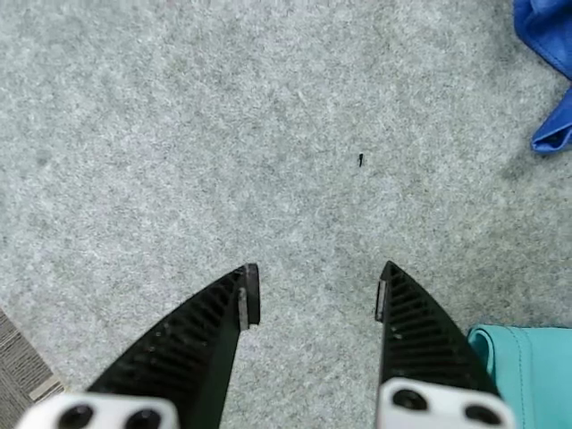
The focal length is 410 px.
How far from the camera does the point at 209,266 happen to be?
0.237 metres

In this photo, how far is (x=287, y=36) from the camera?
22.2 centimetres

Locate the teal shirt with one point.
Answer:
[526, 366]

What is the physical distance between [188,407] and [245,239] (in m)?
0.155

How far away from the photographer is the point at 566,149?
0.211 metres

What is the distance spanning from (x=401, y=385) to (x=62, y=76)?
0.241 metres

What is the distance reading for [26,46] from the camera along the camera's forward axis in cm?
24.0

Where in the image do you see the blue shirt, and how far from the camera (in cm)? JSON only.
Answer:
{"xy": [550, 54], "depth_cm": 20.7}

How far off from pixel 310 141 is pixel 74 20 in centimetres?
15.2

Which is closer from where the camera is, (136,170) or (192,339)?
(192,339)

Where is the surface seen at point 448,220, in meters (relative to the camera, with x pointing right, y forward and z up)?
(0.094, 0.221, -0.005)

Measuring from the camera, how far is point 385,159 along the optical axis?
8.66 inches

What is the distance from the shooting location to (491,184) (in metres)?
0.216

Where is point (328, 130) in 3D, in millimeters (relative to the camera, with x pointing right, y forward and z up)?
(30, 221, 43)

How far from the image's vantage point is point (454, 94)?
0.215 meters

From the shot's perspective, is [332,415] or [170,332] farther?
[332,415]

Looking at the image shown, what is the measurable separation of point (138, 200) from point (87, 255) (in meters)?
0.047

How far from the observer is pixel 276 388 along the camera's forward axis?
23.8 centimetres
